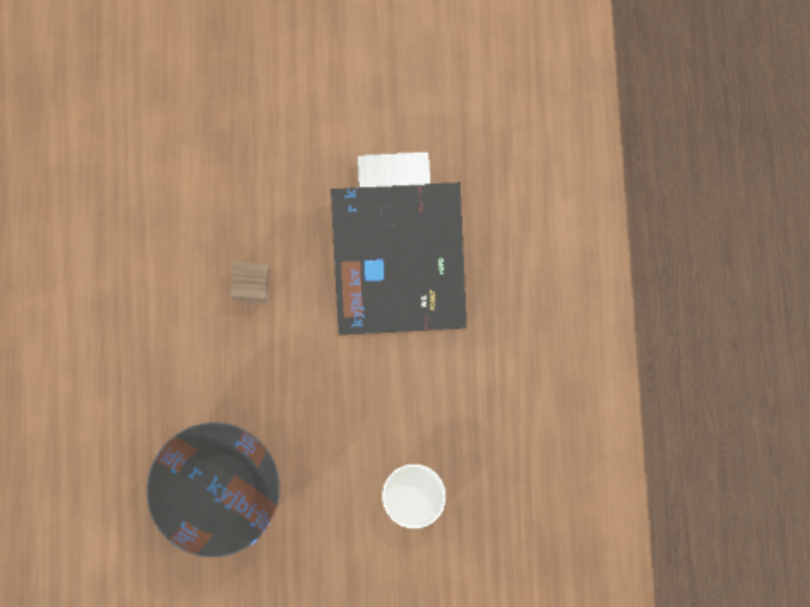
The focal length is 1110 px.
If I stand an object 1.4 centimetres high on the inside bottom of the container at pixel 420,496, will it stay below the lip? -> yes
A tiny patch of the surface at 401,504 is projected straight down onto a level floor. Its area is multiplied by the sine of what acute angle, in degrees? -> ~90°
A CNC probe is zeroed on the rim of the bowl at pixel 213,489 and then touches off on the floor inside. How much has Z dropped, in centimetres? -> ~4.8 centimetres
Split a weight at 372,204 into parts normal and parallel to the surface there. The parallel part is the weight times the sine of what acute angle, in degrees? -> ~13°
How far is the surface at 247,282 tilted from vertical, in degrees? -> ~90°
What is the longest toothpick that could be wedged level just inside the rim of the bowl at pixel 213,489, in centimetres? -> ~10.6 centimetres
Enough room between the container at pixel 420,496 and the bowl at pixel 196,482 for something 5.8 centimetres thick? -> yes
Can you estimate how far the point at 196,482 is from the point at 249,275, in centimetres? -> ~18.3 centimetres
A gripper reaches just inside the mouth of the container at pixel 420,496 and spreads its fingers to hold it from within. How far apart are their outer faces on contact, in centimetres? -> ~5.0 centimetres
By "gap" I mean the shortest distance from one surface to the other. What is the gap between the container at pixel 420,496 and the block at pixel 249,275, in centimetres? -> ~18.2 centimetres
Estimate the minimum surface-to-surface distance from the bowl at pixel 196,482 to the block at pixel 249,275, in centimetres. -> ~11.0 centimetres
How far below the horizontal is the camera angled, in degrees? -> ~80°
